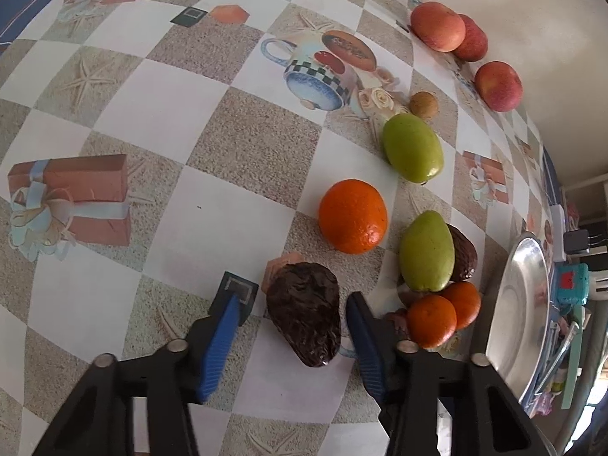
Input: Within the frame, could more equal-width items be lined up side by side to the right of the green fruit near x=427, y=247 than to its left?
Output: no
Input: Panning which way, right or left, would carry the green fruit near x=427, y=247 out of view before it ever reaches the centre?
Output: left
